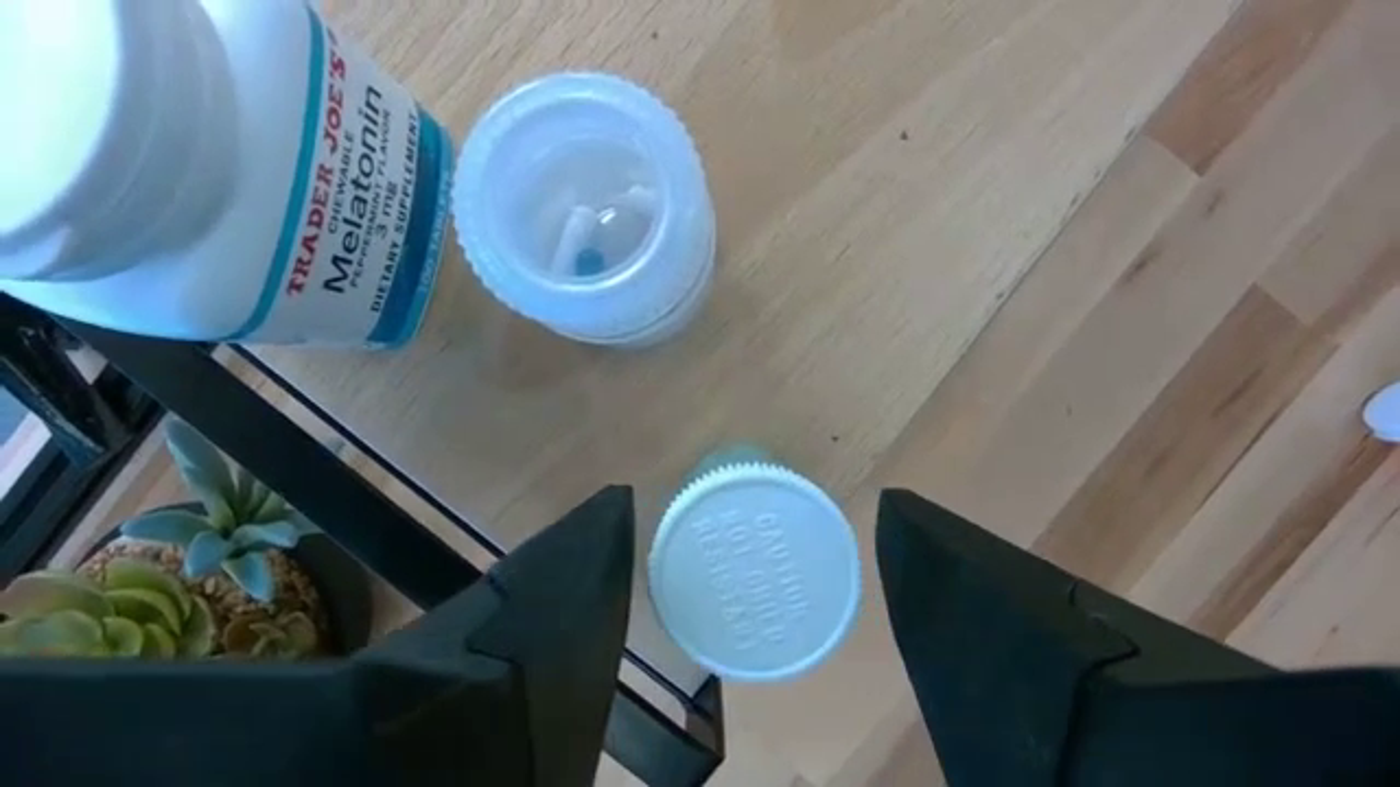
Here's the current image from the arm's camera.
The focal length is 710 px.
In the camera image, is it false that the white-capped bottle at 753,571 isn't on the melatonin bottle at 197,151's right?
yes
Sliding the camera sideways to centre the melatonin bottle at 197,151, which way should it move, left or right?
left
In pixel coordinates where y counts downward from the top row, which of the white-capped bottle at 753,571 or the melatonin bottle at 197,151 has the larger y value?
the white-capped bottle
